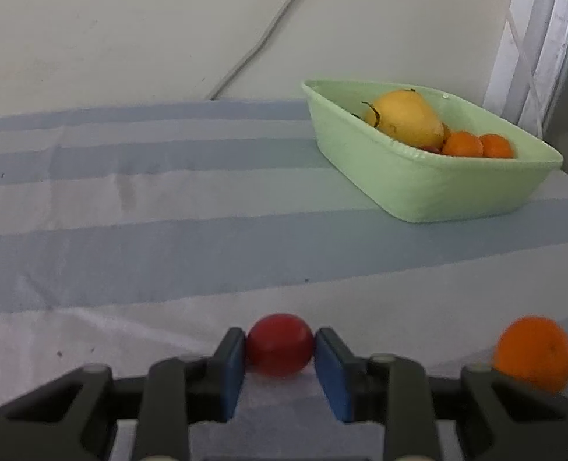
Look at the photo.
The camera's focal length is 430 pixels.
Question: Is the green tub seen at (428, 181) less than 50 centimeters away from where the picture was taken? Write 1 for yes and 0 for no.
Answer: 1

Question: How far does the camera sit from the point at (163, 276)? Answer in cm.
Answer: 19.8 centimeters.

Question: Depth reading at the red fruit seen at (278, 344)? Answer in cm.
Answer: 14.0 centimeters.

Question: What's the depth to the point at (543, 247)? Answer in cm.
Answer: 26.9 centimeters.

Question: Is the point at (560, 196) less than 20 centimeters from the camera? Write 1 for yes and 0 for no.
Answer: 0

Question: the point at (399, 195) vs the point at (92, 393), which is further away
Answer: The point at (399, 195).

